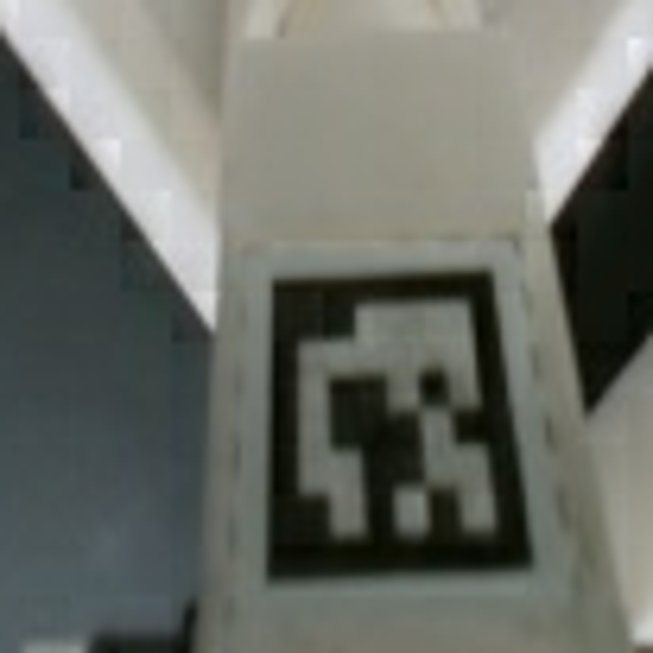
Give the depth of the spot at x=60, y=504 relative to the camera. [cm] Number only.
16.9

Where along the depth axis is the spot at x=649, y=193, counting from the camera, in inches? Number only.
6.7

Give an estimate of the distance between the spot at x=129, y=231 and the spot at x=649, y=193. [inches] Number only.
3.4

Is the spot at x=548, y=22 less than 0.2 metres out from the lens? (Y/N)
Y

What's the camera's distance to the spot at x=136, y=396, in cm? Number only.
16.6

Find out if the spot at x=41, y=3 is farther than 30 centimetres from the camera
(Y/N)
N

